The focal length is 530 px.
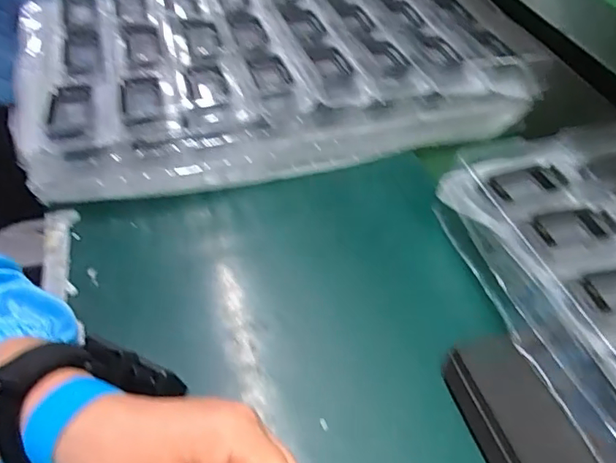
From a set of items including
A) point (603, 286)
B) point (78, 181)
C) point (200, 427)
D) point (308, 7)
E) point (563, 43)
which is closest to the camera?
point (200, 427)

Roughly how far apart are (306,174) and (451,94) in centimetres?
16.6

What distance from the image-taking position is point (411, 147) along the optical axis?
56.2 cm

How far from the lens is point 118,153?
461mm

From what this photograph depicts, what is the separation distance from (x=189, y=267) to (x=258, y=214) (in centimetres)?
7.8

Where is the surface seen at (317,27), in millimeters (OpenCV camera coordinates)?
(11, -223, 585)

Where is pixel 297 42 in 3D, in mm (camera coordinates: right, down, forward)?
(-10, -198, 560)

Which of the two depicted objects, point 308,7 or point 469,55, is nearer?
point 469,55

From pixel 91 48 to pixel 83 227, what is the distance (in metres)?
0.187

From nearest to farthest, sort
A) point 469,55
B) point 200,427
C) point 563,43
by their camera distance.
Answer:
point 200,427, point 469,55, point 563,43

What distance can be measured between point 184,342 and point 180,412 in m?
0.213

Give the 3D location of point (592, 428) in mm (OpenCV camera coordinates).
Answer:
(169, 117, 309)

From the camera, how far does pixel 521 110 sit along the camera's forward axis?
56.4 cm

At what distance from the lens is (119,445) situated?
0.223 m

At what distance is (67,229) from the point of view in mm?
471

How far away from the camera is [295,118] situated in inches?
19.48

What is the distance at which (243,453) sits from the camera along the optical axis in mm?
228

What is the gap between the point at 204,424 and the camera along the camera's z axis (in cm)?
22.9

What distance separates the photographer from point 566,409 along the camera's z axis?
1.053 ft

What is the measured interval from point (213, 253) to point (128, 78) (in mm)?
187

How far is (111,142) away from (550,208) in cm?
36.7

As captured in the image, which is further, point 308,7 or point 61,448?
point 308,7

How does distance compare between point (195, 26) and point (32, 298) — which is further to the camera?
point (195, 26)
